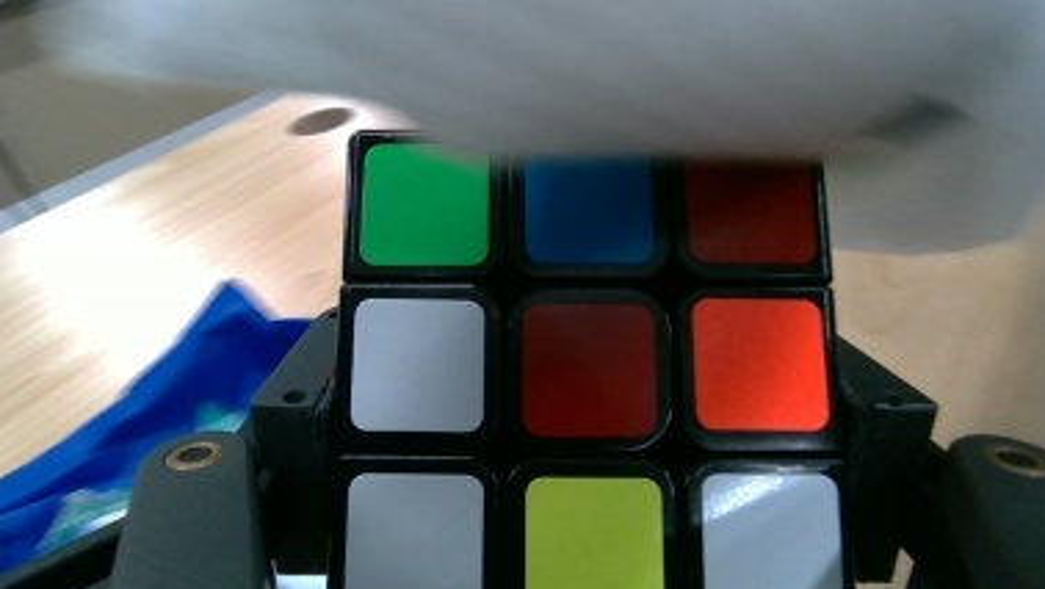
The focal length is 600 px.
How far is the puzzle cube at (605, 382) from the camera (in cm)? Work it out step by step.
True span ≈ 6.0 cm
Endpoints: (338, 382), (836, 382)
Span in the image = 836 − 338 = 498 px
Distance = focal length × true span ÷ span in the image = 600 × 6.0 ÷ 498 = 7.2 cm
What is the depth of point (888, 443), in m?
0.07
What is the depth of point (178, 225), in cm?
34.7
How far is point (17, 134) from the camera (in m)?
1.20
